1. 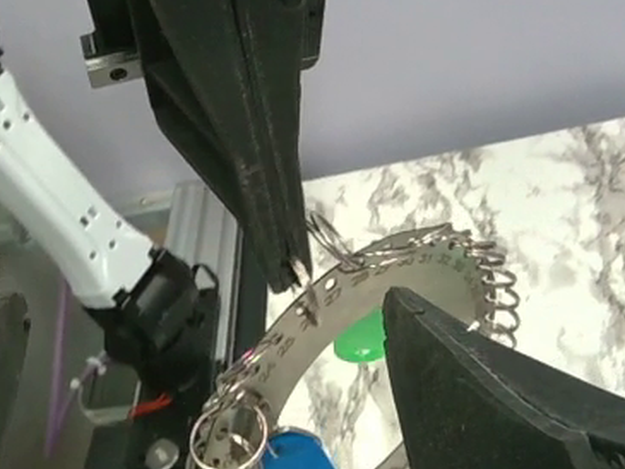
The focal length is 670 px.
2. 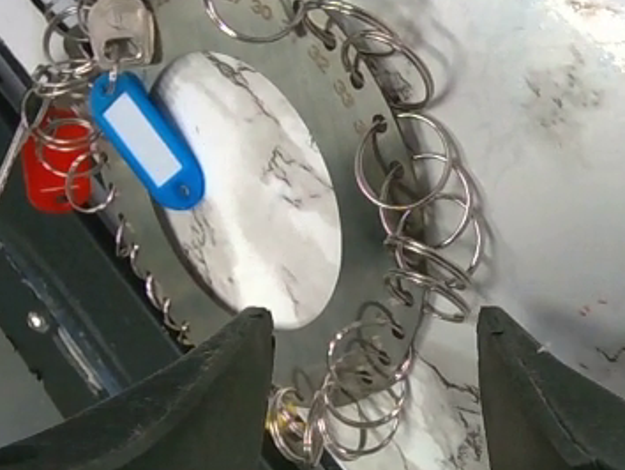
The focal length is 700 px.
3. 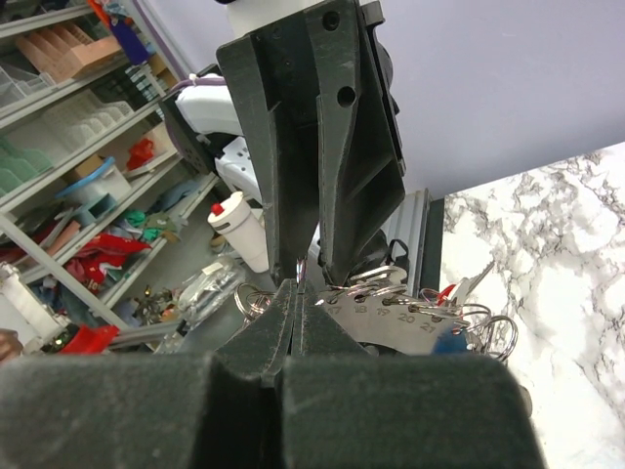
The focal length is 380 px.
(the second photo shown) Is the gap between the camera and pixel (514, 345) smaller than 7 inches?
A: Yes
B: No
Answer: A
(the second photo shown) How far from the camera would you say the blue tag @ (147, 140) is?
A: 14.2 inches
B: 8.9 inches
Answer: B
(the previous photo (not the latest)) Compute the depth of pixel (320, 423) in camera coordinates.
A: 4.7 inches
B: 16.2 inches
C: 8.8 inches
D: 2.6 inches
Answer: C
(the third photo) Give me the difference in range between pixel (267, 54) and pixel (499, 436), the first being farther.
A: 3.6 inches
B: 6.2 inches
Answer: B
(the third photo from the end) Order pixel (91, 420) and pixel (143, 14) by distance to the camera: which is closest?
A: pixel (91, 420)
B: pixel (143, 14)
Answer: B
